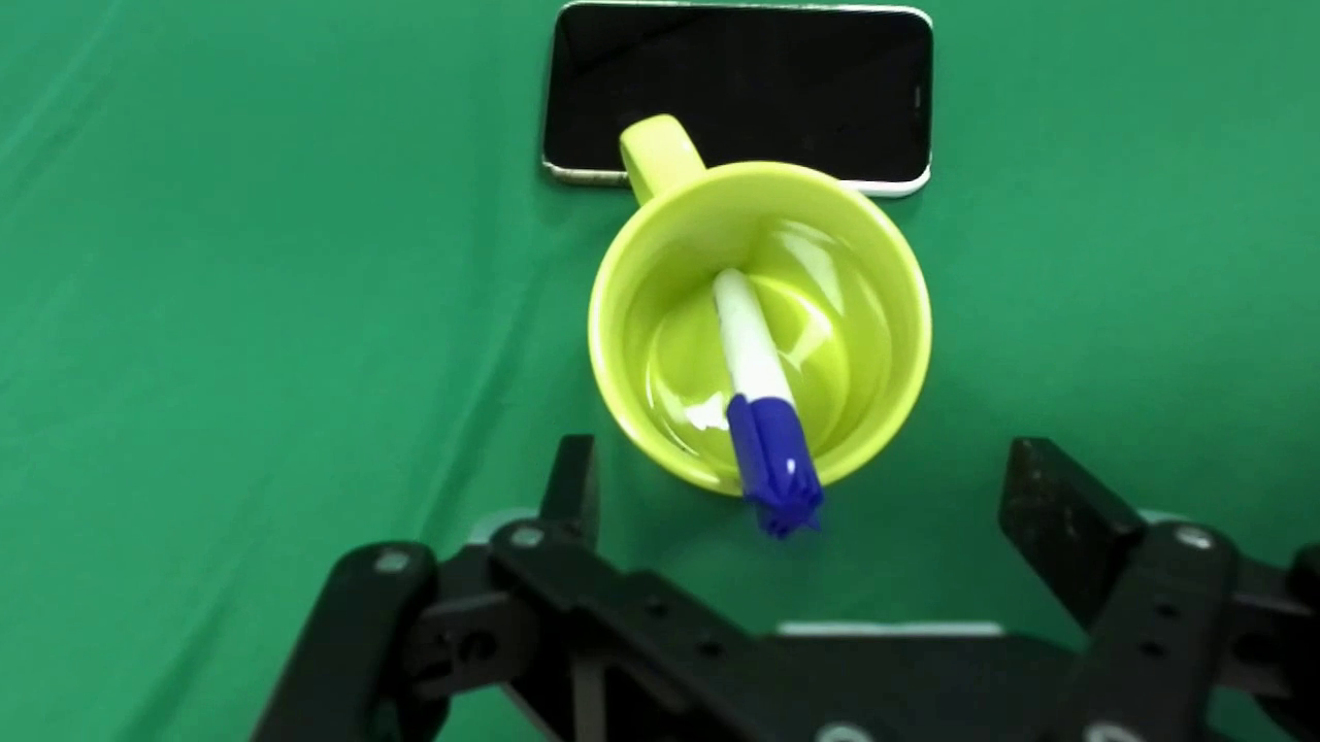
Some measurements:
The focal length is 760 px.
I'm curious how wide the blue cap is. [centimeters] Number only.
1.6

checking depth order, the yellow-green mug or the dark phone nearer the camera?
yellow-green mug

Give the 3D distance separating the yellow-green mug seen at 763,217 and the blue cap seen at 777,470. [centimeters] Number only.
8.8

